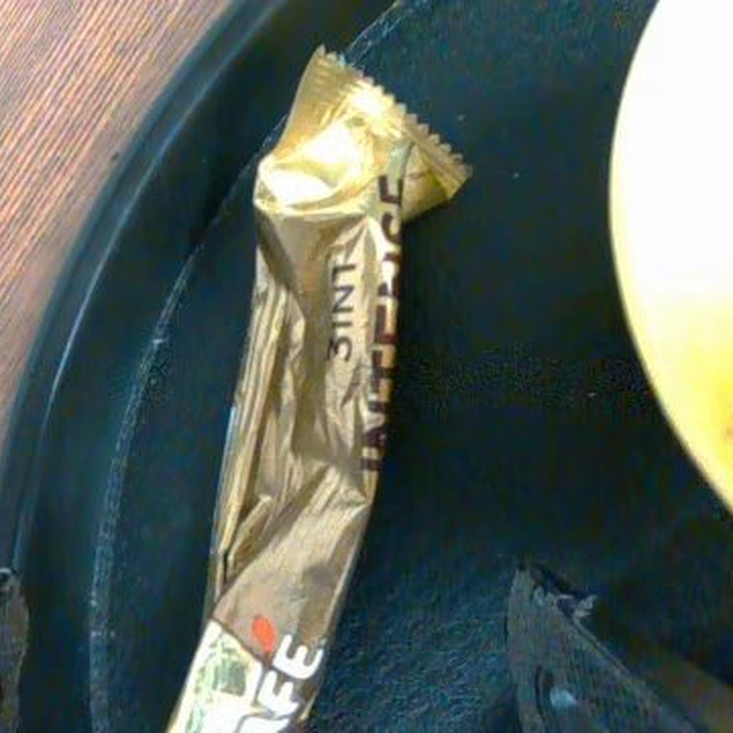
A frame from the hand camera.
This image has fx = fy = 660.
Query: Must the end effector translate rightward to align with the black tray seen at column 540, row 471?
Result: Yes.
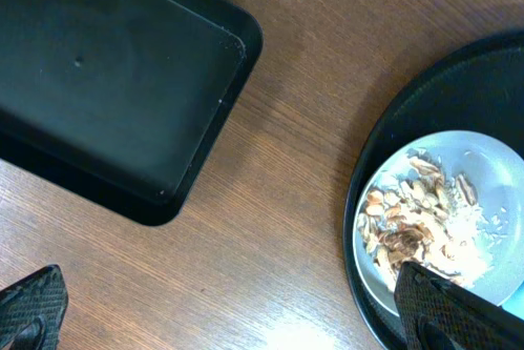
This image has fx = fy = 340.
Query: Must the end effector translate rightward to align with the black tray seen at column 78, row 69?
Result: No.
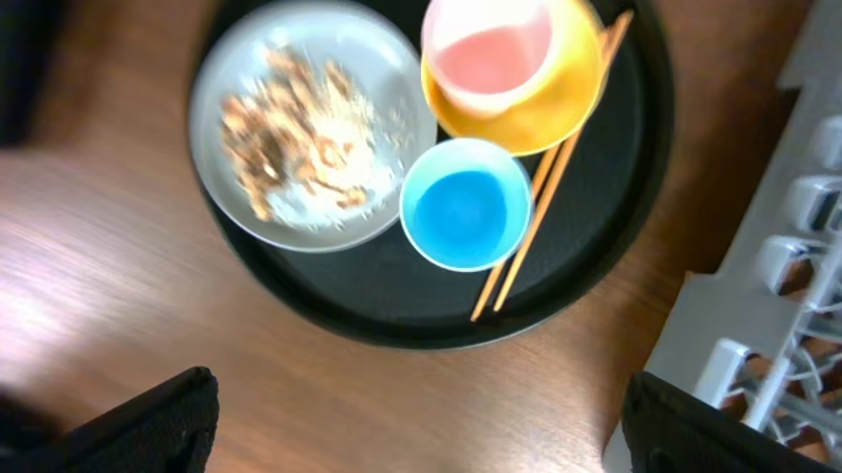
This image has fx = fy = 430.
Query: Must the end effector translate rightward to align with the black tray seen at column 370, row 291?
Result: No.
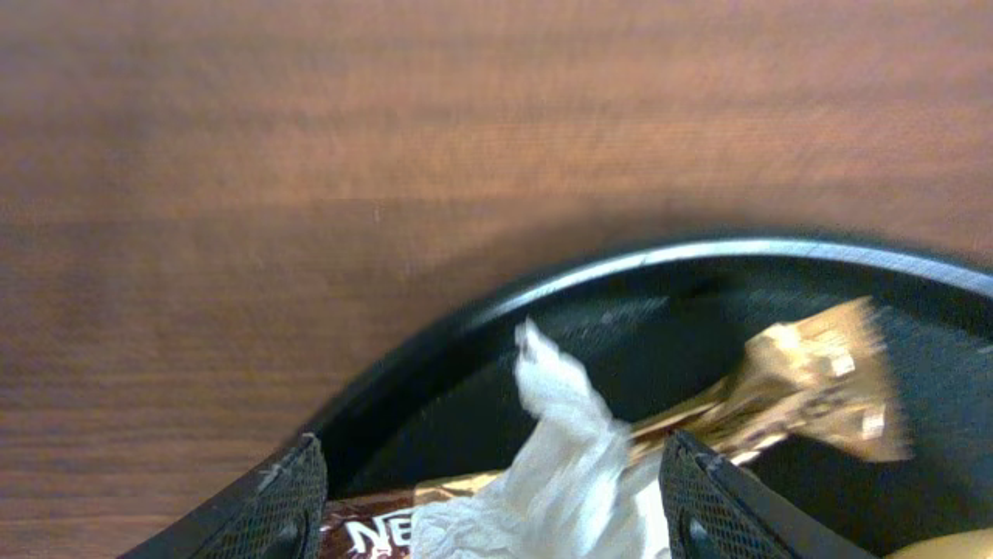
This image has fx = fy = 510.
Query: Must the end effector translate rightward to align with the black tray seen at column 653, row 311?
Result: Yes.
